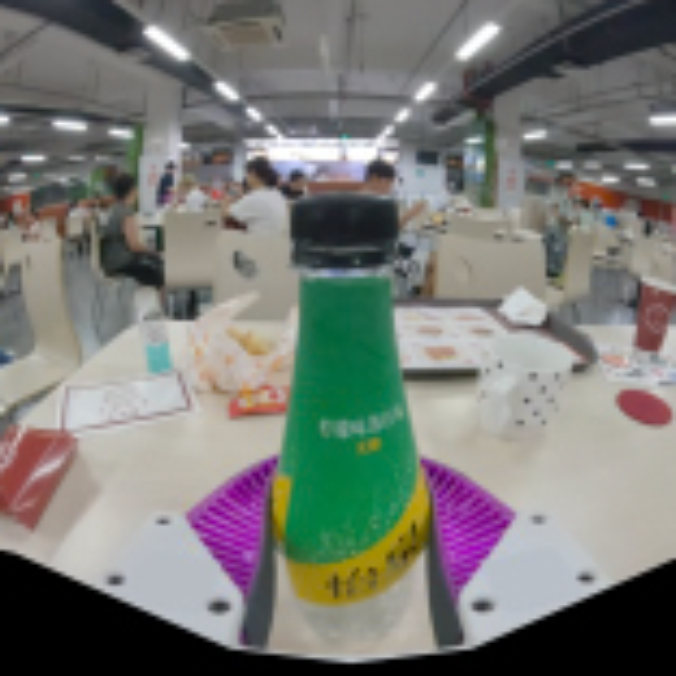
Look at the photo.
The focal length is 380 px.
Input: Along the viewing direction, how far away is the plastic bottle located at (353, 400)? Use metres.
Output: Roughly 0.094 metres from the viewpoint.
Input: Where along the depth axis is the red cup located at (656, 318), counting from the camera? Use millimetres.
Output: It's about 485 millimetres away.
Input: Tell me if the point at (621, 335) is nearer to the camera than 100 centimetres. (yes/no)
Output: yes
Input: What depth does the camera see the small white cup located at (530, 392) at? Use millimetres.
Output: The camera is 297 millimetres from the small white cup located at (530, 392).
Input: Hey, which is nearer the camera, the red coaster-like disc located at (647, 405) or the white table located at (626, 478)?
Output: The white table is closer to the camera.
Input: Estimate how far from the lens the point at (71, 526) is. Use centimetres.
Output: Approximately 20.3 centimetres.
